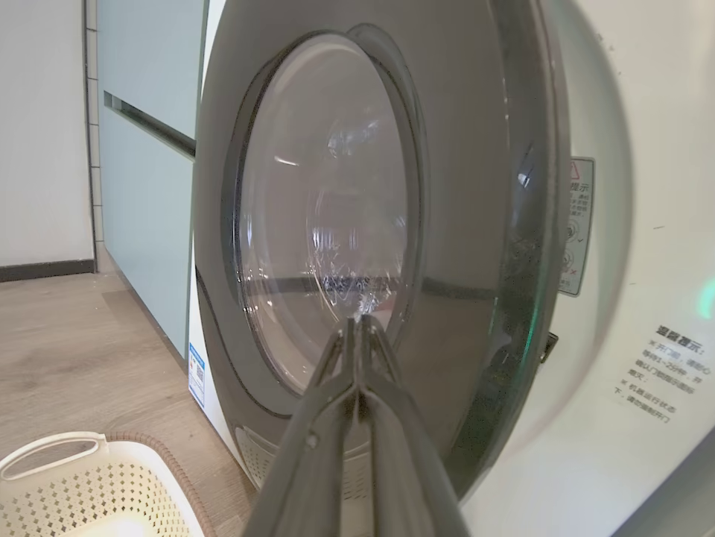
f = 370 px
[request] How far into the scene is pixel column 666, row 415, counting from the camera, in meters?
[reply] The range from the camera to pixel column 666, row 415 is 0.182 m.
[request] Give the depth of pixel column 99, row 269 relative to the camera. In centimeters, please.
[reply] From the viewpoint of this photo, pixel column 99, row 269 is 106.4 cm away.
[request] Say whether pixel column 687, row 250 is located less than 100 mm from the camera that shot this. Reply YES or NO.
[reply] NO.
